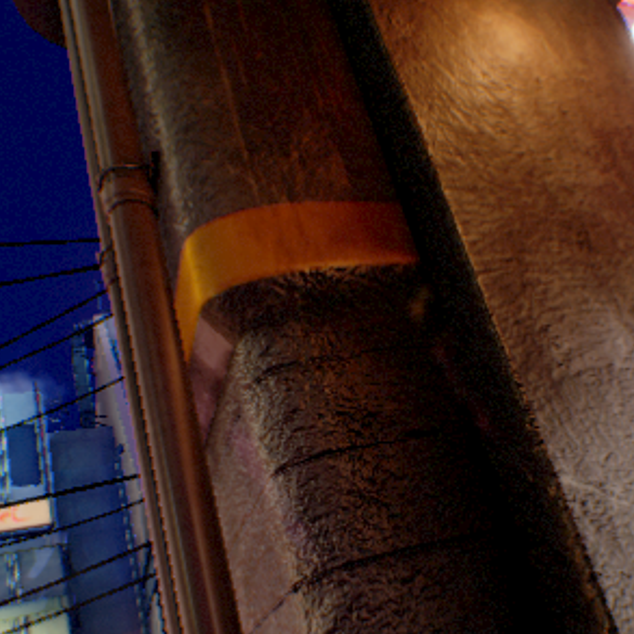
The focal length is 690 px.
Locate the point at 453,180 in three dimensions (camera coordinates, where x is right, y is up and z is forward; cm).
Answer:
(56, 52, 285)

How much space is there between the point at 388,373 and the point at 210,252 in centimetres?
87

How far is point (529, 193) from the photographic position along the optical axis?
2.94 m

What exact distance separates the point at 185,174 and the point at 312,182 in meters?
0.55

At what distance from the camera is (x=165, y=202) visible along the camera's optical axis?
11.2ft

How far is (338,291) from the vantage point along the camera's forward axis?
9.36 feet

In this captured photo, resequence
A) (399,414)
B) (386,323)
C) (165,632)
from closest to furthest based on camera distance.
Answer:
(399,414) → (386,323) → (165,632)

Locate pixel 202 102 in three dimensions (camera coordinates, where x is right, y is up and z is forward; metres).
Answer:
(-0.48, 0.90, 3.30)

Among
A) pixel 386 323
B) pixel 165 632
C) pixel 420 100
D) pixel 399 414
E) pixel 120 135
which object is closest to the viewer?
pixel 399 414

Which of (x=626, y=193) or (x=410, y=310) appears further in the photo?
(x=626, y=193)

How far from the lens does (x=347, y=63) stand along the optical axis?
3604 millimetres

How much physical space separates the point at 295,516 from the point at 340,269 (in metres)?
1.02

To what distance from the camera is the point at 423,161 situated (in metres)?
2.96

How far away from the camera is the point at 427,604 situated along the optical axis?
2214mm

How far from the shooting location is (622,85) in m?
3.61

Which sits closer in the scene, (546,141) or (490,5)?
(546,141)

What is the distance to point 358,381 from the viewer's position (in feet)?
8.72

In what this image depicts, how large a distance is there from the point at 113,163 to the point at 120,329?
77 cm

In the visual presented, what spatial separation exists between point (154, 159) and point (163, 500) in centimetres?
161

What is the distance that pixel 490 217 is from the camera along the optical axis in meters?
2.79

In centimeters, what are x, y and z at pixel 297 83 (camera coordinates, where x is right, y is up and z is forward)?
(-7, 104, 342)

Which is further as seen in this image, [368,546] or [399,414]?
[399,414]

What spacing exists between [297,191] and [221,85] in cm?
66
